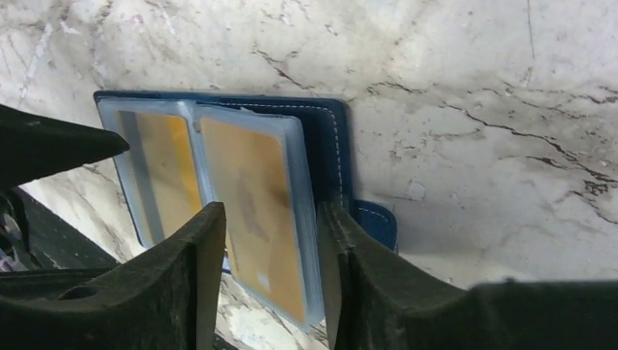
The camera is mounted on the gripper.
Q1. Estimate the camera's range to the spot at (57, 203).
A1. roughly 0.345 m

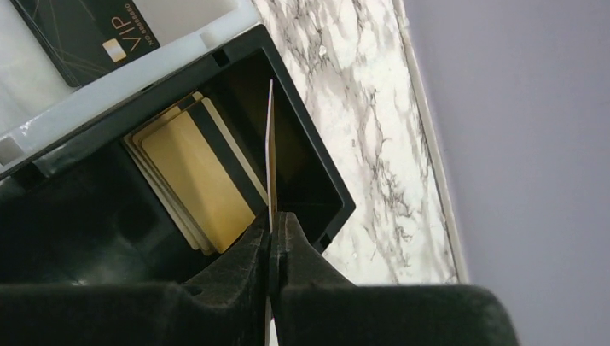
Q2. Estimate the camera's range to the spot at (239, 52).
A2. roughly 0.171 m

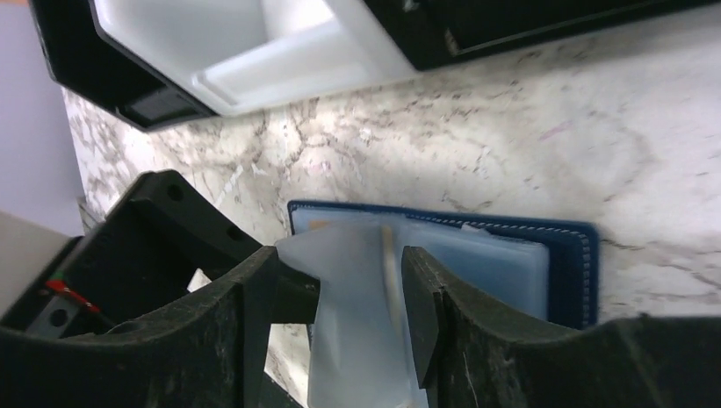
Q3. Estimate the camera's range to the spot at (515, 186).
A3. roughly 0.138 m

